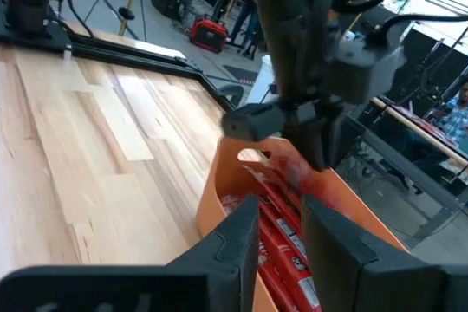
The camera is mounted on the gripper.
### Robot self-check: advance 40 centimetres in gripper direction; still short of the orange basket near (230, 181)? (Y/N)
N

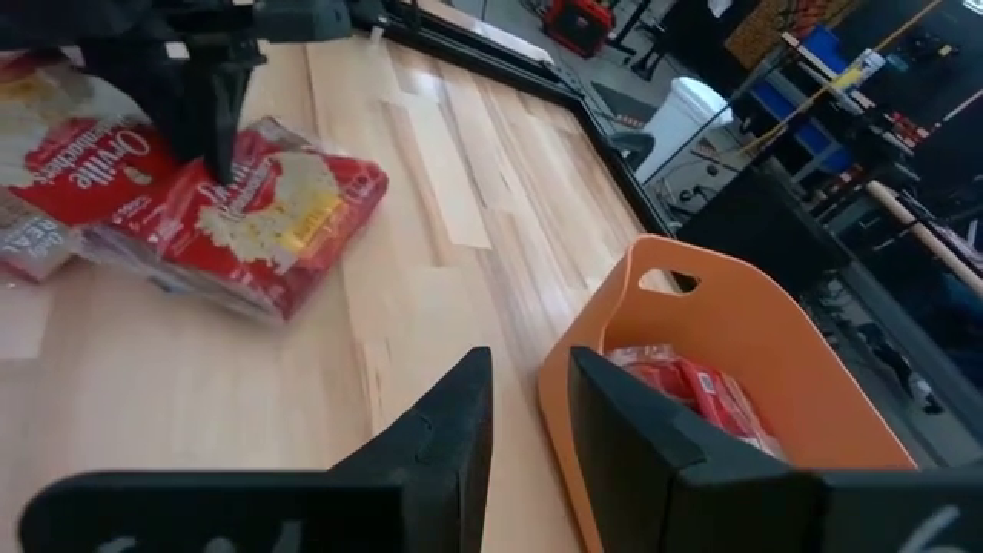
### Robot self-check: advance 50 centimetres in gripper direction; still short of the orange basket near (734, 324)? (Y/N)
N

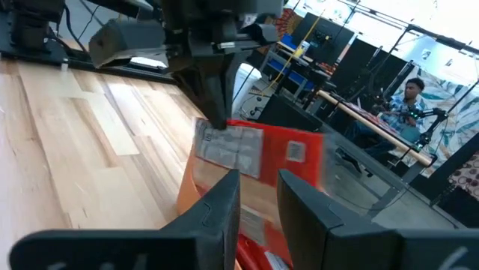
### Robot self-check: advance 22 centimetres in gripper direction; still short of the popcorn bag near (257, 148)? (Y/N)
N

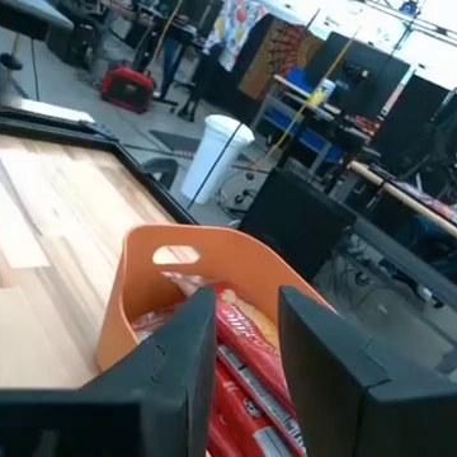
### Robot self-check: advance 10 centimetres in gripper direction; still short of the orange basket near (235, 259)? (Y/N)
Y

